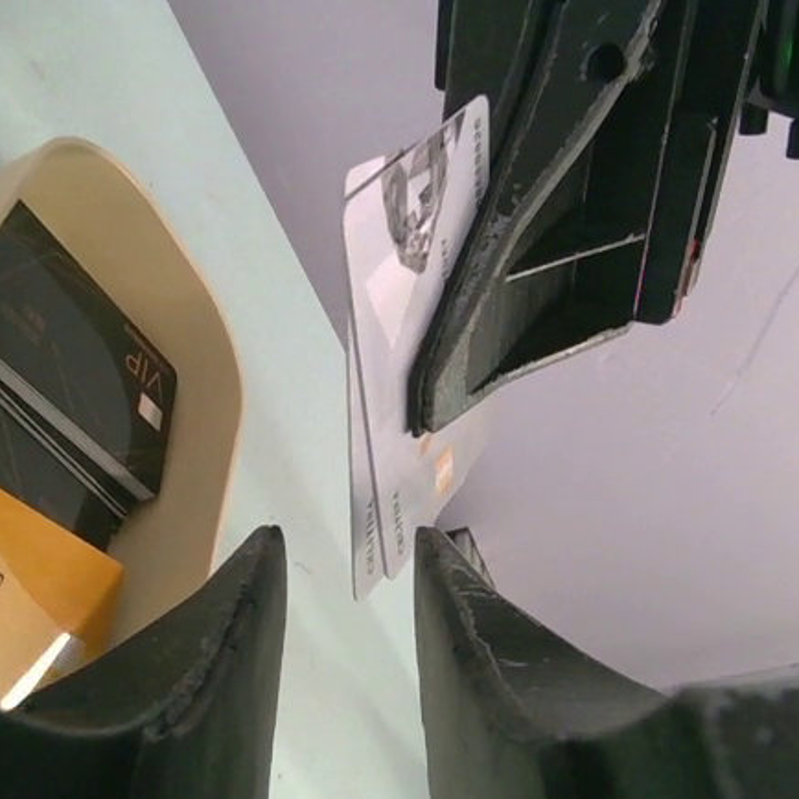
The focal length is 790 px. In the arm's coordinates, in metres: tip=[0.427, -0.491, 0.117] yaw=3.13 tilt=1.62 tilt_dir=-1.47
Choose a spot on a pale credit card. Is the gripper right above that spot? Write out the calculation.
Pale credit card: pixel (413, 192)
Spot straight below the gripper: (347, 539)
Gap right in the image ~ -0.044 m (as if seen from straight overhead; perspective puts the point's pixel right of the landing spot)
Gap up in the image ~ 0.029 m
Image right, in the arm's axes = (cos(yaw), sin(yaw)) = (cos(3.13), sin(3.13)) = (-1.000, 0.012)
Image up, in the arm's axes = (-sin(yaw), cos(yaw)) = (-0.012, -1.000)
Move = gap right * image right + gap up * image up = -0.044 * (-1.000, 0.012) + 0.029 * (-0.012, -1.000) = (0.044, -0.030) m
New position = tip + move = (0.427, -0.491) + (0.044, -0.030) = (0.471, -0.521) m
Distance to move = sqrt(0.044**2 + (-0.030)**2) = 0.053 m
Lined up (within 0.02 m)? 0.053 >= 0.02, so no
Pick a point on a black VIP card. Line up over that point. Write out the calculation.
Black VIP card: pixel (28, 304)
Spot straight below the gripper: (347, 539)
Gap right in the image ~ -0.035 m
Gap up in the image ~ 0.083 m
Image right, in the arm's axes = (cos(yaw), sin(yaw)) = (cos(3.13), sin(3.13)) = (-1.000, 0.012)
Image up, in the arm's axes = (-sin(yaw), cos(yaw)) = (-0.012, -1.000)
Move = gap right * image right + gap up * image up = -0.035 * (-1.000, 0.012) + 0.083 * (-0.012, -1.000) = (0.034, -0.083) m
New position = tip + move = (0.427, -0.491) + (0.034, -0.083) = (0.461, -0.574) m
Distance to move = sqrt(0.034**2 + (-0.083)**2) = 0.090 m
Lined up to begin with (within 0.02 m)? 0.090 >= 0.02, so no
